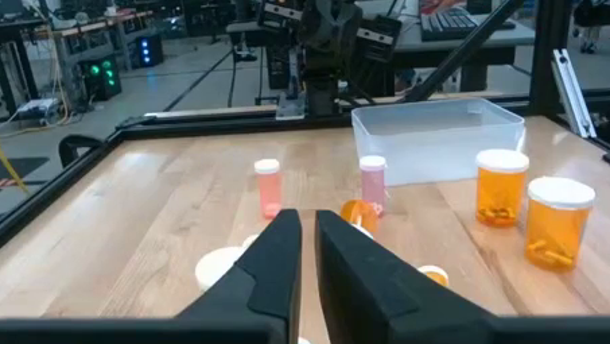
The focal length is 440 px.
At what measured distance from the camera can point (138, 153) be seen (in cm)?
70.0

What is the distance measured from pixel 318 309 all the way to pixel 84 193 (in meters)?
0.386

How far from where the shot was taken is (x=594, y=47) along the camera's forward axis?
5.111 metres

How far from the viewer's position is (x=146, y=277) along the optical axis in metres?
0.391

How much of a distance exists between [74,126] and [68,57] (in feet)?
3.310

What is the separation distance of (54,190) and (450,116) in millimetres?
555

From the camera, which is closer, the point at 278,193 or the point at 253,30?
the point at 278,193

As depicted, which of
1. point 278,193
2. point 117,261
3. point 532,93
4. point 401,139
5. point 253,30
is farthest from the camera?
point 253,30

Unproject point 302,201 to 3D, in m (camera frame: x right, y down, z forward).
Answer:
(-0.004, 0.034, 0.511)

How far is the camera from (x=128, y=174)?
61.6 cm

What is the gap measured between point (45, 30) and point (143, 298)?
462.2 cm

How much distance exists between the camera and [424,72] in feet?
3.646

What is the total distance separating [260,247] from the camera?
0.083m

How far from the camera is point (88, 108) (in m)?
4.332

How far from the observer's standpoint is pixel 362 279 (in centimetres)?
7.1

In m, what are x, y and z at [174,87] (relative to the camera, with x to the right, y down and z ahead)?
(-1.501, -0.972, 4.857)

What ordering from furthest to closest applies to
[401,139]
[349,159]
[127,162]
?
[127,162] → [349,159] → [401,139]

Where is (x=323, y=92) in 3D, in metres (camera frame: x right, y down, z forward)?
(0.030, -0.135, 0.741)

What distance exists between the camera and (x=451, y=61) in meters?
0.707

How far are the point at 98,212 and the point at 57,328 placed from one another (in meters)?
0.532

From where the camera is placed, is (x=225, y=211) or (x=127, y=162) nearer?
(x=225, y=211)

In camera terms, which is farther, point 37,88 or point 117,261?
point 37,88

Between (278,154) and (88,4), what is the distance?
482.7 cm
